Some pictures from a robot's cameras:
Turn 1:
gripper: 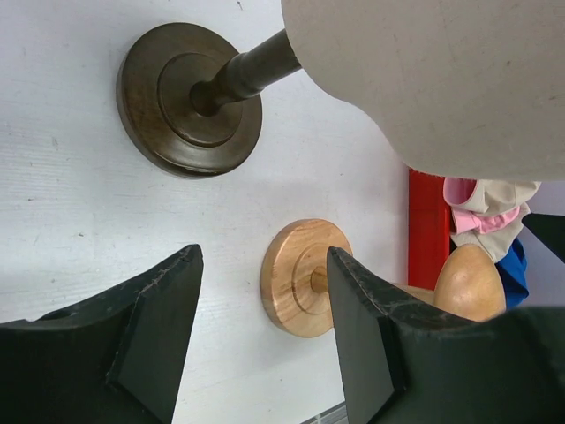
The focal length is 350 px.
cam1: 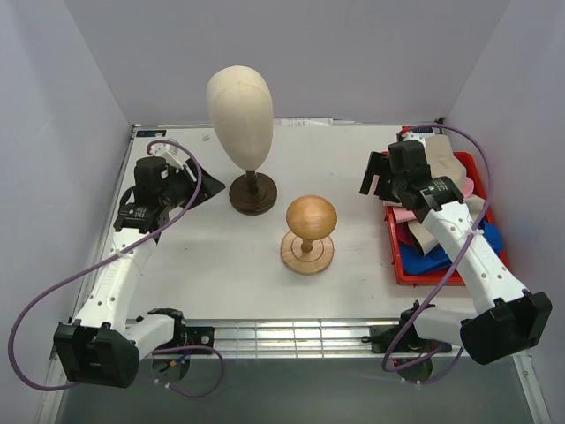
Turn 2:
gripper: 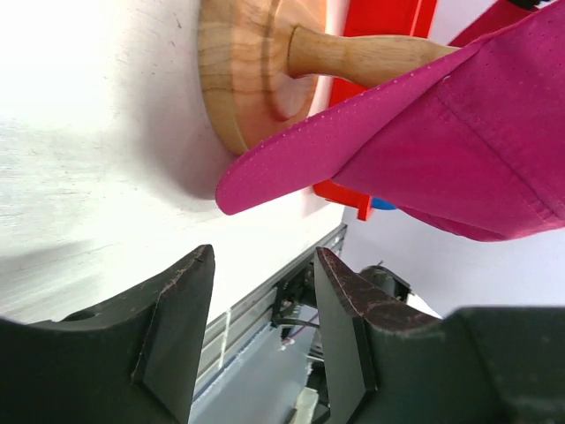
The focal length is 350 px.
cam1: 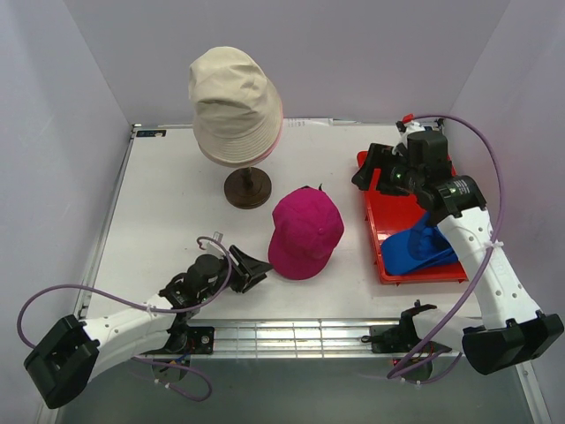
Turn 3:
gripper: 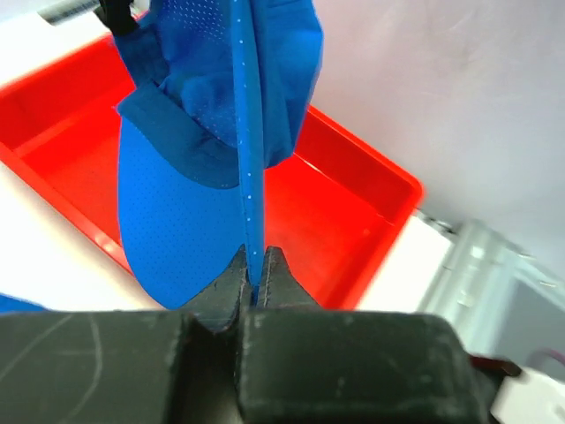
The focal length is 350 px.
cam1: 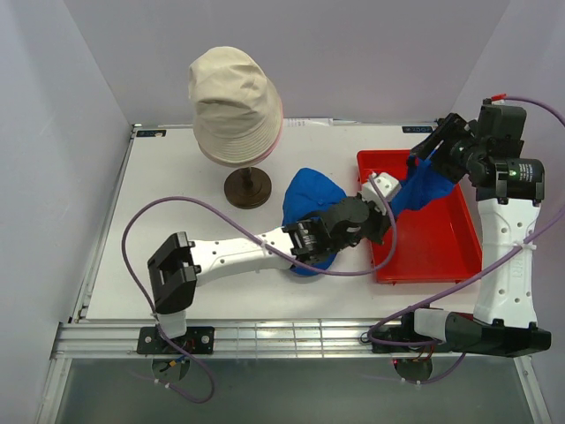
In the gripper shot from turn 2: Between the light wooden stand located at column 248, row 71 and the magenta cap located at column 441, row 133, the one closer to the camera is the magenta cap.
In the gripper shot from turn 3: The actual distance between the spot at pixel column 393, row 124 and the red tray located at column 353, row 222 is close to 14.8 centimetres.
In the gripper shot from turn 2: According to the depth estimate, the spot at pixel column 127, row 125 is 15.8 centimetres from the camera.
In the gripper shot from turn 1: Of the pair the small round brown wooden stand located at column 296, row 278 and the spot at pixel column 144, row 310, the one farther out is the small round brown wooden stand located at column 296, row 278.
